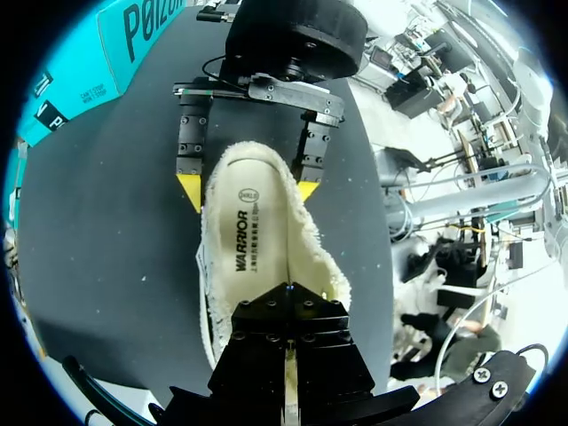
How far back from the lens is point (290, 157)? About 8.4 inches.
What distance is point (426, 307) from the camera at? About 56.6 inches.
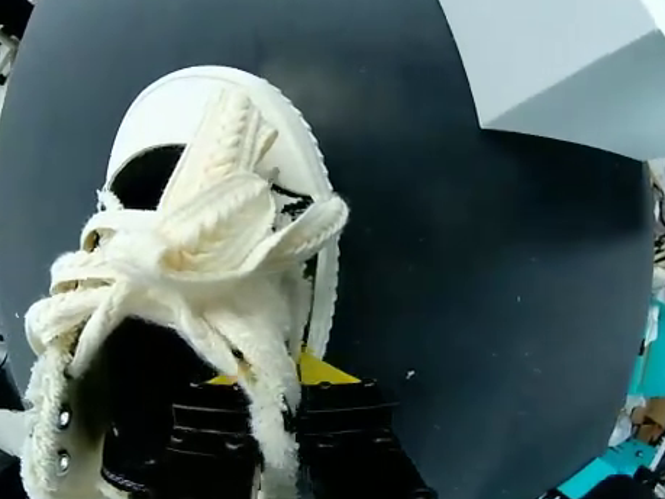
How far back from the lens is point (429, 472)? About 7.0 inches.
What distance is point (107, 309) from the camera at? About 2.3 inches.
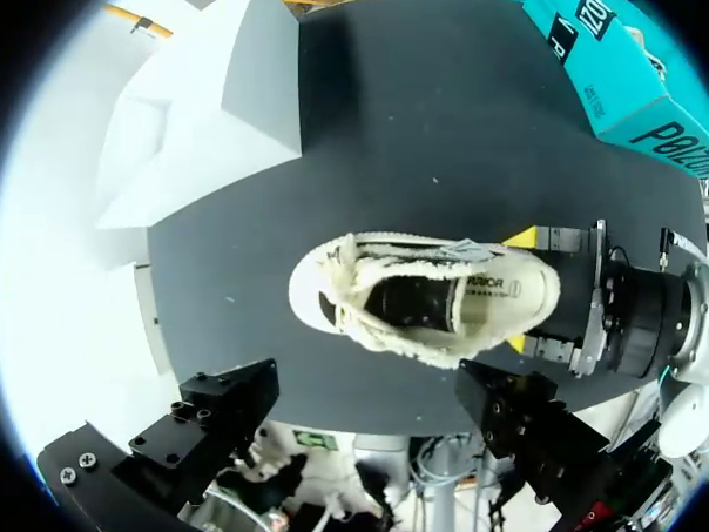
How far back from the lens is point (420, 240)? About 9.0 inches.
What distance is point (225, 329) from the camera at? About 13.2 inches.
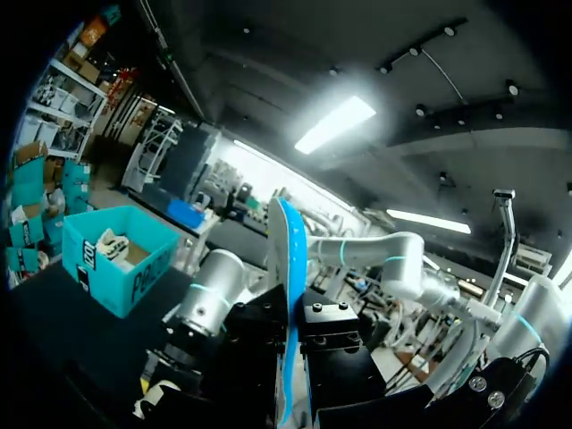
How far back from the lens is point (248, 117)? About 169.3 inches.
What distance is point (189, 145) from the camera at? About 62.8 inches.
